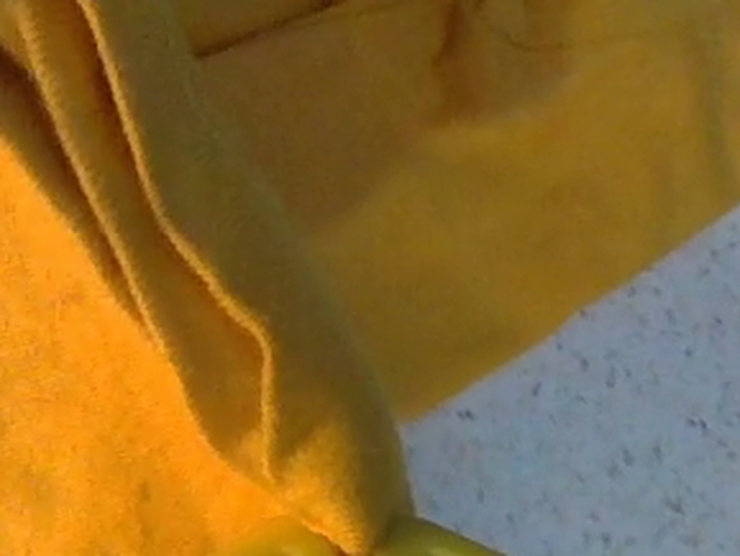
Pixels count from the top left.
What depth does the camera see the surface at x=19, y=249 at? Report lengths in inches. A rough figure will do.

Somewhere near 6 inches.

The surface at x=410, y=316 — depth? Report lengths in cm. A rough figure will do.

I'd say 20 centimetres.

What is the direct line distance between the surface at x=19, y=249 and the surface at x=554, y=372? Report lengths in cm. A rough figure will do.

roughly 13 centimetres

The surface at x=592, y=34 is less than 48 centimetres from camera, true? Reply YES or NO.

YES.

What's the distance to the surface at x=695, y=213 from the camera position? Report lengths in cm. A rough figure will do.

The camera is 24 centimetres from the surface at x=695, y=213.

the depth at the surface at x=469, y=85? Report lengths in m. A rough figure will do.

Roughly 0.20 metres from the viewpoint.

